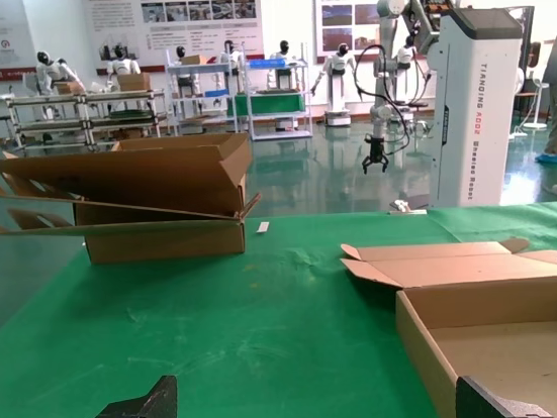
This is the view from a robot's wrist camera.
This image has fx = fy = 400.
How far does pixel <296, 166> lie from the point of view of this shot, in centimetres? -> approx. 432.6 cm
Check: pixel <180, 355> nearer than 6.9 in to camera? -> no
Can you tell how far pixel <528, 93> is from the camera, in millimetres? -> approx. 5098 mm
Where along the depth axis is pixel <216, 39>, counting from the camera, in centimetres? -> approx. 598.4 cm
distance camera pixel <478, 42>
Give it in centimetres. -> approx. 164.4 cm
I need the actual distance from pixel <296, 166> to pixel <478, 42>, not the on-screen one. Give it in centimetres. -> approx. 276.8 cm
